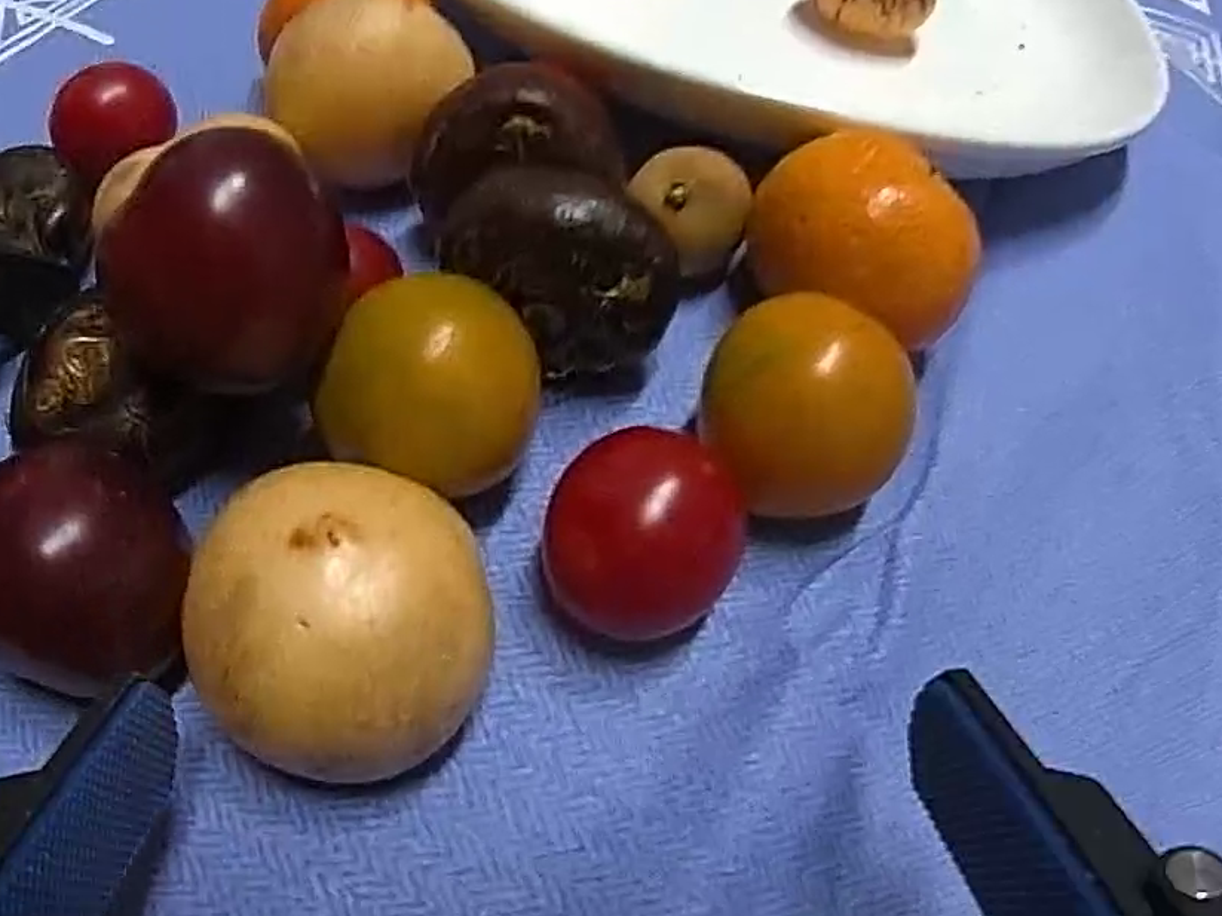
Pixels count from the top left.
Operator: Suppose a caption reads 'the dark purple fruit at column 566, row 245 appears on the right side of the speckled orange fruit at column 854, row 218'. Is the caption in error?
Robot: Yes.
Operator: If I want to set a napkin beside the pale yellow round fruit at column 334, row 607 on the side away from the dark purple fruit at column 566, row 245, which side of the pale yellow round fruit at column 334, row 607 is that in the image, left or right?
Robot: Left.
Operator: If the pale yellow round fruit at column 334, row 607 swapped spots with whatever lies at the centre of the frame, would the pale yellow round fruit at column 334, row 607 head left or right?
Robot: Right.
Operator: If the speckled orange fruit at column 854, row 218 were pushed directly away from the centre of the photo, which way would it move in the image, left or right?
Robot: Right.
